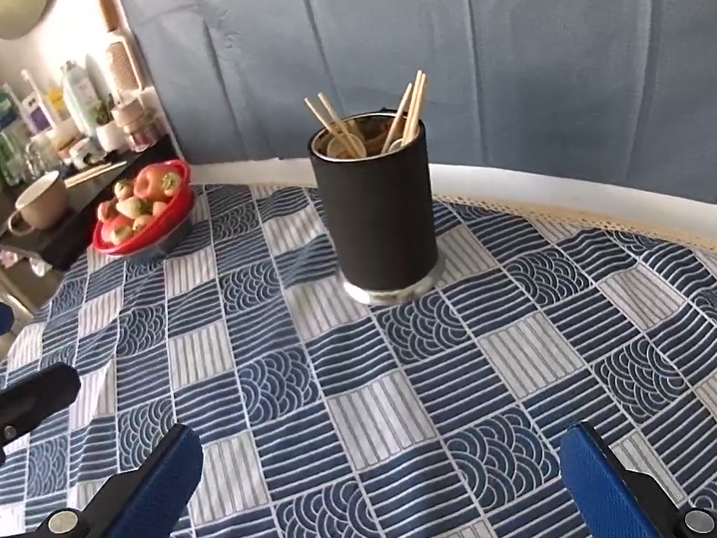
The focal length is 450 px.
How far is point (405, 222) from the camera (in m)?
0.401
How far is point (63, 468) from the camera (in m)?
0.371
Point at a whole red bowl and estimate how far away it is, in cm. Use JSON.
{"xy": [177, 211], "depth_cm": 54.9}
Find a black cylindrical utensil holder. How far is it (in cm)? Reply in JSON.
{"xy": [378, 201], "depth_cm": 37.7}
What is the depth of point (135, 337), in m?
0.486
